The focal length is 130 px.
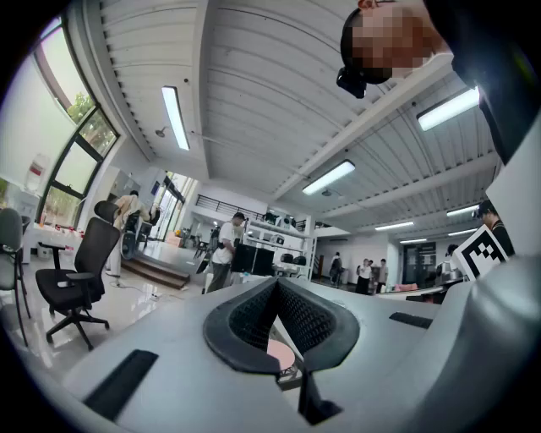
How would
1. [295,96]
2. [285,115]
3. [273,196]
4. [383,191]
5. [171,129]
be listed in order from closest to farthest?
[295,96]
[285,115]
[171,129]
[383,191]
[273,196]

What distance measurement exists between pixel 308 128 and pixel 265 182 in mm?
1814

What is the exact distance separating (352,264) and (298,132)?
6230 millimetres

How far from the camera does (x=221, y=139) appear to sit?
2.00 meters

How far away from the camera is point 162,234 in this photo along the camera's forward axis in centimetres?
485.2

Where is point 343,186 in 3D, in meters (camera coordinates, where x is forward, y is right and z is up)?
(2.618, 1.539, 0.646)

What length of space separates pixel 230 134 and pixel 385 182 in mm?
3059

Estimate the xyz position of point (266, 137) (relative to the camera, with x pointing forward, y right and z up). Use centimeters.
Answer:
(185.5, -12.4, 124.6)

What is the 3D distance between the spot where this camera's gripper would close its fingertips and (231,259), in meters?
2.07

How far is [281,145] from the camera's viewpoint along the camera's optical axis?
1.98m

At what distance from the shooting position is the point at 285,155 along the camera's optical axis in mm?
2166

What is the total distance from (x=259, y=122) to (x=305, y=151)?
0.88 metres

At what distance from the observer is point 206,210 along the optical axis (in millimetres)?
6798

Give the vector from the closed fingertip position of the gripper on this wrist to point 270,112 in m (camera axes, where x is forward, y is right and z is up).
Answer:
(1.318, -0.055, 1.411)

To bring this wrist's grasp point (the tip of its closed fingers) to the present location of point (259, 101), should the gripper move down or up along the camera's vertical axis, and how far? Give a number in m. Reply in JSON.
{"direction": "up", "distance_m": 1.490}

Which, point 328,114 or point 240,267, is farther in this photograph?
point 240,267

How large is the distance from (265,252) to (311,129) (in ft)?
6.89

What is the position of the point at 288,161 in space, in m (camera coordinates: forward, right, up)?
(2.307, 0.269, 1.030)

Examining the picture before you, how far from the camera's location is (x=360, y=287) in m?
3.80

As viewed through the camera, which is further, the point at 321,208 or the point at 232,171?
the point at 321,208

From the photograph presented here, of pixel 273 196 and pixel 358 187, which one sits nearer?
pixel 358 187

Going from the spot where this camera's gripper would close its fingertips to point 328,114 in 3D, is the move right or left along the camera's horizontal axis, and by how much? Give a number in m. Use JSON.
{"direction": "right", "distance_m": 0.663}

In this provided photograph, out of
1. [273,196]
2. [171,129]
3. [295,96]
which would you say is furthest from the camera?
[273,196]

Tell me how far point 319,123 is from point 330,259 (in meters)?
6.64

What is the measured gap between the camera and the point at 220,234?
6.412 feet

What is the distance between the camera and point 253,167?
8.815ft

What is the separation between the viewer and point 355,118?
1211 millimetres
